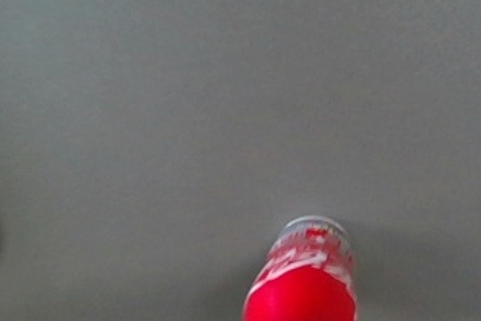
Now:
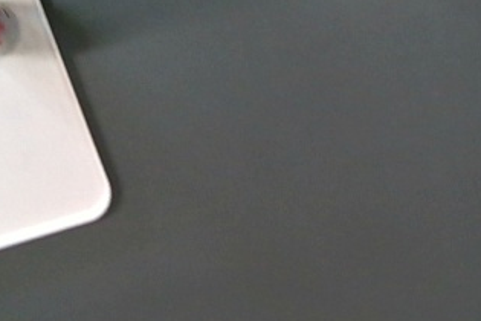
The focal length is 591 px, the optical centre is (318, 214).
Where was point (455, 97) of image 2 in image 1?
out of view
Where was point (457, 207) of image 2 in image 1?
out of view
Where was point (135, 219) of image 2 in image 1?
[22, 294]
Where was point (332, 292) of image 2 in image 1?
out of view
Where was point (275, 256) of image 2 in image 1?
out of view
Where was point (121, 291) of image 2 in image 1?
out of view
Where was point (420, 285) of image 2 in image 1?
out of view
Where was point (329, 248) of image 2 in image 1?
out of view
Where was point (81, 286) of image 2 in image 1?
out of view
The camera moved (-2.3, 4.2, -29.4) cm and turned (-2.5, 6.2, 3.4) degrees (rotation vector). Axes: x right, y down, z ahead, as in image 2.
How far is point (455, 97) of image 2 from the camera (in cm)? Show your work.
Match in image 1: out of view, so can't triangulate
Estimated depth ≈ 64.4 cm
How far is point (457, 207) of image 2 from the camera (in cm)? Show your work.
Match in image 1: out of view, so can't triangulate
Estimated depth ≈ 67.2 cm
